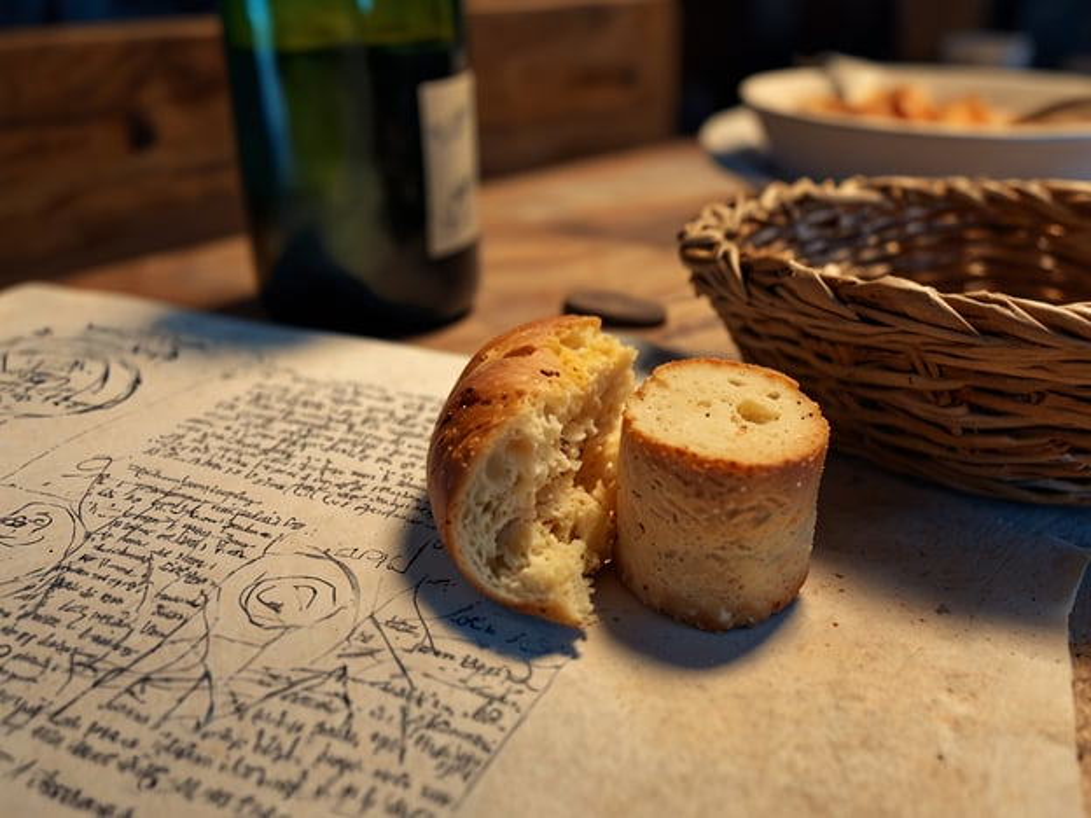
What's the camera's distance to the point at (644, 444)? -> 35.3 cm.
What's the camera's distance to the point at (670, 380)? -> 38.1 cm.
What's the camera's distance to the point at (364, 642)? -> 34.4 cm.
What's the camera's distance to the white paper label on bottle located at (450, 161)? -> 51.3 cm.
What's the camera's distance to the sliced bread roll located at (532, 465)? -> 35.7 cm.
What's the camera's distance to the point at (815, 661)? -> 34.4 cm.
